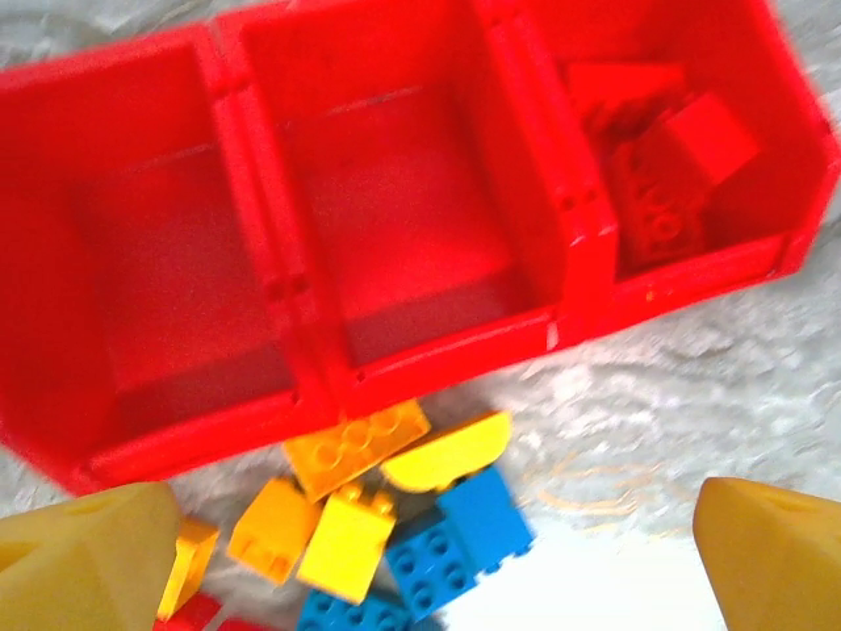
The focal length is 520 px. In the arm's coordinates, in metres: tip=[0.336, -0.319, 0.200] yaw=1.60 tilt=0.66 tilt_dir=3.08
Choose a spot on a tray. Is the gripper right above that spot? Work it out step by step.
Tray: pixel (577, 229)
Spot straight below the gripper: (412, 459)
Offset right in the image ≈ 0.065 m
Offset up in the image ≈ 0.093 m
Image right, in the arm's axes = (cos(yaw), sin(yaw)) = (cos(1.60), sin(1.60)) = (-0.029, 1.000)
Image up, in the arm's axes = (-sin(yaw), cos(yaw)) = (-1.000, -0.029)
Move = offset right * image right + offset up * image up = 0.065 * (-0.029, 1.000) + 0.093 * (-1.000, -0.029) = (-0.095, 0.062) m
New position = tip + move = (0.336, -0.319) + (-0.095, 0.062) = (0.241, -0.257) m
Distance to move = sqrt((-0.095)^2 + 0.062^2) = 0.113 m
Lined up (within 0.02 m)? 0.113 >= 0.02, so no
